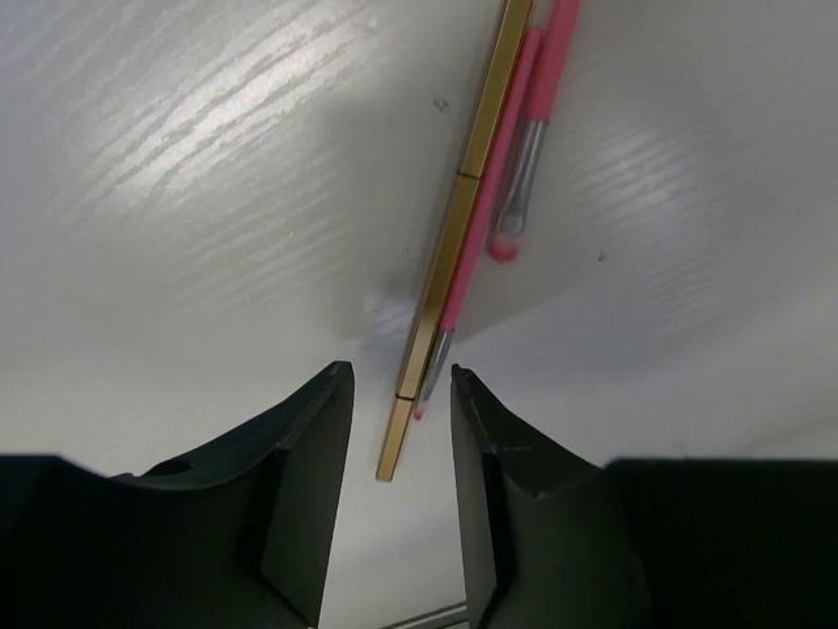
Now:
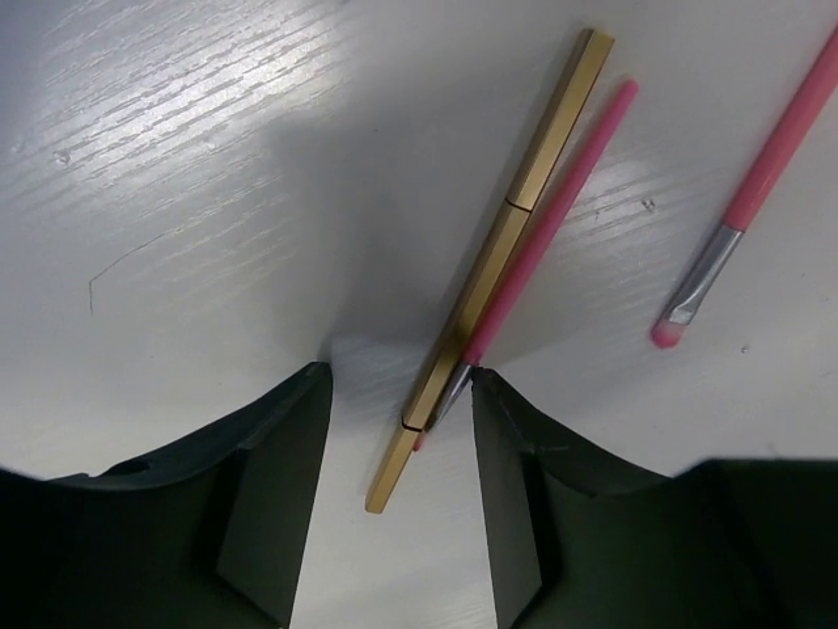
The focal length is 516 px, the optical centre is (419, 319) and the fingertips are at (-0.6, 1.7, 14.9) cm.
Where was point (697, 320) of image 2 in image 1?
[531, 228]
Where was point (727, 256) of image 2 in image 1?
[536, 151]
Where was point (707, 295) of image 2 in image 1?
[531, 199]
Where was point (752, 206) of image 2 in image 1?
[546, 92]
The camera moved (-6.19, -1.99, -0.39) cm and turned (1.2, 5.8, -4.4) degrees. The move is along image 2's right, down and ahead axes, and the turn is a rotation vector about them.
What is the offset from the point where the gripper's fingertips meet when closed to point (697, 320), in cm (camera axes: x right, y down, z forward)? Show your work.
Same point in image 1: (531, 228)
Lens distortion: small
Corrected for the turn = (531, 228) rotated by (-1.2, -5.8, 4.4) degrees = (483, 247)
Disparity in x = 483 − 697 = -214 px
Pixels from centre = 483 − 419 = 64 px
Depth = (focal length × move right − pixels from centre × move ahead) / disparity = (516 × (-6.19) − 64 × (-0.39)) / (-214) = (-3194.04 − (-24.96)) / (-214) = -3169.08 / (-214) = 14.8 cm
Right of the camera = (x − centre x) × depth / focal length = (697 − 419) × 14.8 / 516 = 8.0 cm
Down from the camera = (y − centre y) × depth / focal length = (320 − 319) × 14.8 / 516 = 0.0 cm
Offset = (right, down, depth) − fingertips = (8.0, 0.0, 14.8) − (-0.6, 1.7, 14.9) = (8.6, -1.7, -0.1) cm
Between the fingers? no
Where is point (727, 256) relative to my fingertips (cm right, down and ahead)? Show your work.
Same point in image 1: (536, 151)
Lens distortion: small
Corrected for the turn = (536, 151) rotated by (-1.2, -5.8, 4.4) degrees = (493, 173)
Disparity in x = 493 − 727 = -234 px
Pixels from centre = 493 − 419 = 74 px
Depth = (focal length × move right − pixels from centre × move ahead) / disparity = (516 × (-6.19) − 74 × (-0.39)) / (-234) = (-3194.04 − (-28.86)) / (-234) = -3165.18 / (-234) = 13.5 cm
Right of the camera ≈ 8.2 cm
Down from the camera ≈ -1.7 cm
Offset = (right, down, depth) − fingertips = (8.2, -1.7, 13.5) − (-0.6, 1.7, 14.9) = (8.8, -3.4, -1.4) cm
Between the fingers? no
